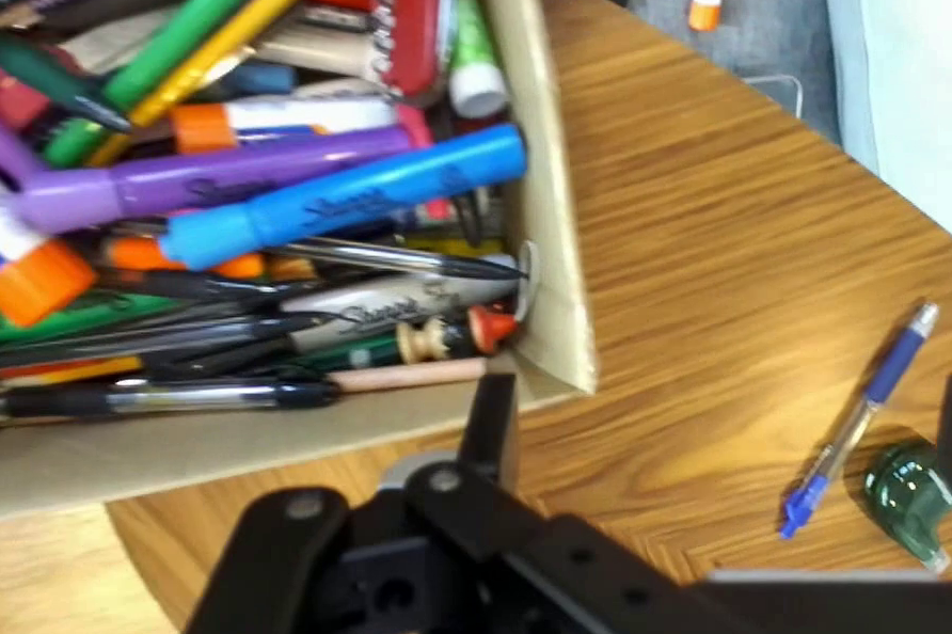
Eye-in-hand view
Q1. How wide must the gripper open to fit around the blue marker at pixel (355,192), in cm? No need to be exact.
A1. 2 cm.

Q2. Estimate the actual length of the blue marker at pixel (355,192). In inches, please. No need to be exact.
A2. 5 in.

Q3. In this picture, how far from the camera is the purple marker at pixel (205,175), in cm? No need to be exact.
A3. 25 cm.

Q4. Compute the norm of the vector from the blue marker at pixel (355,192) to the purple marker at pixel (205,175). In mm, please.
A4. 46 mm.

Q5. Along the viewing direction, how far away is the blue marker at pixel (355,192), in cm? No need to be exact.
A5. 26 cm.

